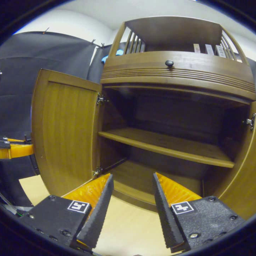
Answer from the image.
real distance the point at x=162, y=160 to the shelf at pixel x=168, y=146 (meters) = 0.351
the shelf at pixel x=168, y=146 depth estimate (meters) = 0.402
depth of the point at x=204, y=171 (meters) = 0.550
Distance (the point at x=146, y=119, the point at x=204, y=171) (meters) = 0.545
measured depth of the point at x=55, y=141 (meters) = 0.333
